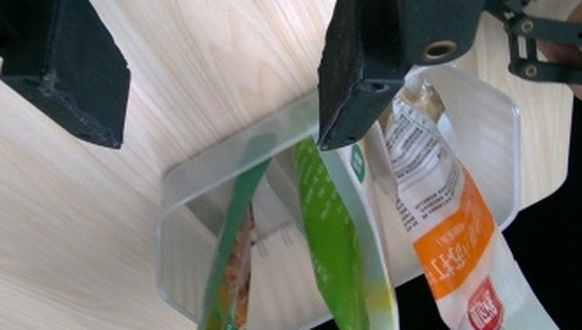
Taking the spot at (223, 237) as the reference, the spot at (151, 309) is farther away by 18 centimeters.
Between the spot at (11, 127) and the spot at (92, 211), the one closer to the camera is the spot at (11, 127).
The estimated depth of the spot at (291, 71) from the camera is 27 centimeters.
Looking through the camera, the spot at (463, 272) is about 24 centimeters away.
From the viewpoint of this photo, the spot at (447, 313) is 26 centimeters away.
